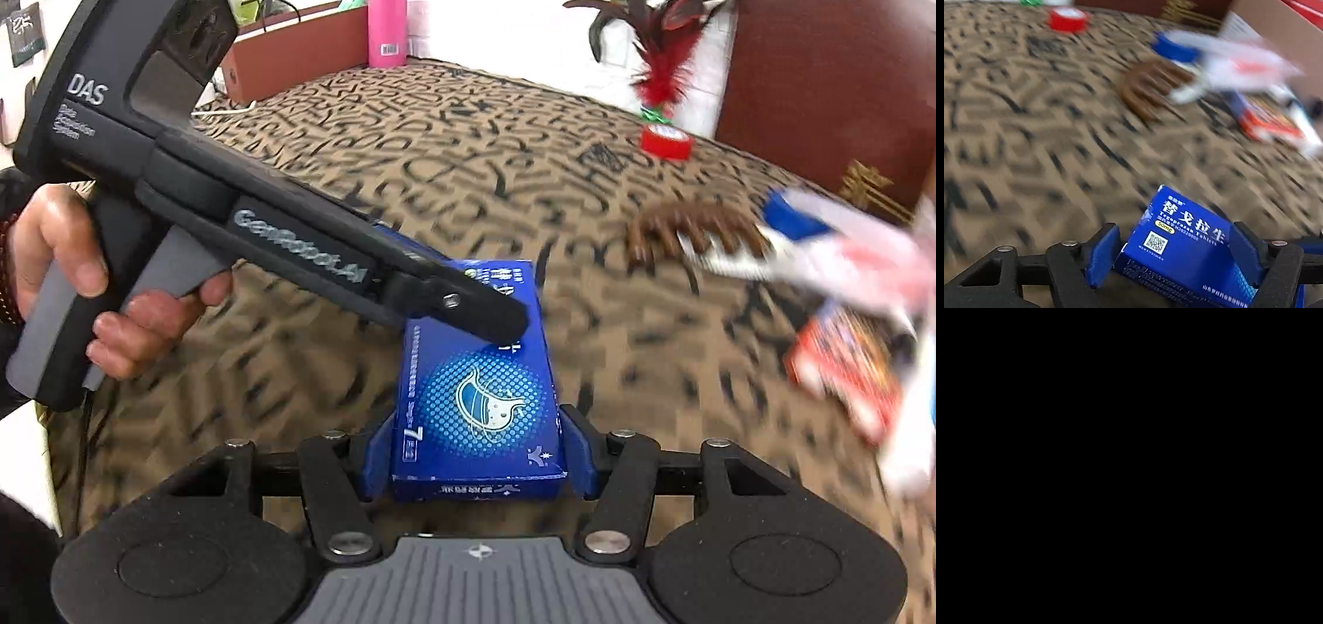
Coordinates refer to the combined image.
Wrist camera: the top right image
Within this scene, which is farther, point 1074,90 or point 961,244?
point 1074,90

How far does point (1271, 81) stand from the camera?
0.291 m

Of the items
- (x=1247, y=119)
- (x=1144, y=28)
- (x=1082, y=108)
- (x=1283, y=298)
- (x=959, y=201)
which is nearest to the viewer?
(x=1283, y=298)

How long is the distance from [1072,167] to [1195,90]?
0.552ft

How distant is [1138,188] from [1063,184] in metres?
0.049

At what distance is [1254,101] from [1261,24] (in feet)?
0.471

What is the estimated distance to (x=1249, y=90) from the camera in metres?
0.306

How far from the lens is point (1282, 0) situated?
31.9 centimetres

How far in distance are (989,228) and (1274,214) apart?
20.0 centimetres

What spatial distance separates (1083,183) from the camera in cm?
18.5

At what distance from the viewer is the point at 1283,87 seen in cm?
31.8

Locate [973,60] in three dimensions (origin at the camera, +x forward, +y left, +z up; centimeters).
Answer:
(24.0, 15.3, 8.7)

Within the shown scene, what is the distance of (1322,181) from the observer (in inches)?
10.20

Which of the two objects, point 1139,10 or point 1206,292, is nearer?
point 1206,292

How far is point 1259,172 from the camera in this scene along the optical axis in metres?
0.241

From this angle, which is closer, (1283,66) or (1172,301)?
(1172,301)

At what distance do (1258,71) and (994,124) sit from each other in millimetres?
258

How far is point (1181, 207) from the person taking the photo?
5.95 inches

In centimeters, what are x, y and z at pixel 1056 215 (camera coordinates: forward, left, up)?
(16.2, 4.4, -3.4)

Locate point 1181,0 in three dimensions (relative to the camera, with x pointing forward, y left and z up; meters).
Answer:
(0.459, -0.075, 0.266)

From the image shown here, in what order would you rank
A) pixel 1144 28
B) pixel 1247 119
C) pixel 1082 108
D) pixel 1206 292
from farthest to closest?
1. pixel 1144 28
2. pixel 1247 119
3. pixel 1082 108
4. pixel 1206 292

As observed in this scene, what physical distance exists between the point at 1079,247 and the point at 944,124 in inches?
5.86

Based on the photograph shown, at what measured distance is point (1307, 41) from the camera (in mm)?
288
